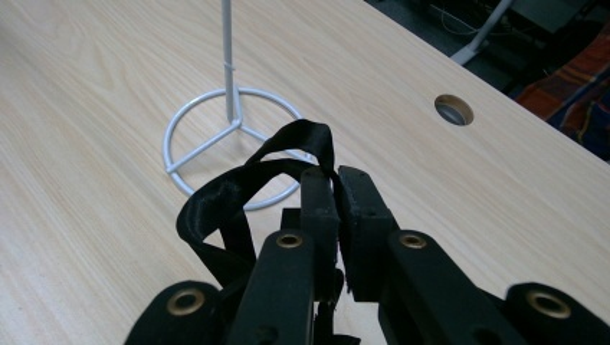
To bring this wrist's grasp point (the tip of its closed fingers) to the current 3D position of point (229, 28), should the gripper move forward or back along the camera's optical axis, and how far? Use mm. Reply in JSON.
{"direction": "forward", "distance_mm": 87}

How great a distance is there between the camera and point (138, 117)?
292mm

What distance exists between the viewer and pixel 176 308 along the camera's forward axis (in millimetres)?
58

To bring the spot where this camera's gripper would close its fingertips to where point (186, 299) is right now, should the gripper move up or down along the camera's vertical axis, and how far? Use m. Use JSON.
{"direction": "down", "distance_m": 0.016}

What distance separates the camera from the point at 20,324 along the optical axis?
199mm

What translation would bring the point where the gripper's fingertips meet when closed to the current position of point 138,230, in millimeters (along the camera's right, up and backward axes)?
(-136, -36, -128)

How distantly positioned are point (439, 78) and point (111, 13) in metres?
0.40

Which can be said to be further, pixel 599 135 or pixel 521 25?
pixel 521 25

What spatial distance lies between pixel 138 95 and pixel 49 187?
113mm

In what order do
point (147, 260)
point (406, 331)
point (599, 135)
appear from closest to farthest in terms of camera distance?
point (406, 331), point (147, 260), point (599, 135)

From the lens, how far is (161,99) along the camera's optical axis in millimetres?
306

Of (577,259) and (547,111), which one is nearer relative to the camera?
(577,259)

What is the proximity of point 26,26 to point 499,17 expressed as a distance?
1609mm

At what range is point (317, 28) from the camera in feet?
1.33

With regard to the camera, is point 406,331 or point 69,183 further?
point 69,183

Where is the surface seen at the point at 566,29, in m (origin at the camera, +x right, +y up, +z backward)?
(0.713, 0.392, -0.844)

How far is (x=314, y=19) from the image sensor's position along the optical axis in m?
0.41

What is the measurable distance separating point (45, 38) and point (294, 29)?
0.27 m

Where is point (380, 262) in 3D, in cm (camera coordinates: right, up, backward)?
(1.9, -2.2, -7.9)

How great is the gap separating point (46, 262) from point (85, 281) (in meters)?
0.03

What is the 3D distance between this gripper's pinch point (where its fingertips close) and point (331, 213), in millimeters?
31

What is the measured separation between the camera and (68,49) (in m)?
0.32

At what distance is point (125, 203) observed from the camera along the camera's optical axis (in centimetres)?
24.9

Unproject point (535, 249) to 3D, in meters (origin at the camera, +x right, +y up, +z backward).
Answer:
(0.220, -0.072, -0.294)

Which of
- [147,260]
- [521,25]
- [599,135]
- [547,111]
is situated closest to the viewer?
[147,260]

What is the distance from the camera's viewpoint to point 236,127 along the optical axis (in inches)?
10.57

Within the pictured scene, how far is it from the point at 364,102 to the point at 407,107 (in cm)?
5.2
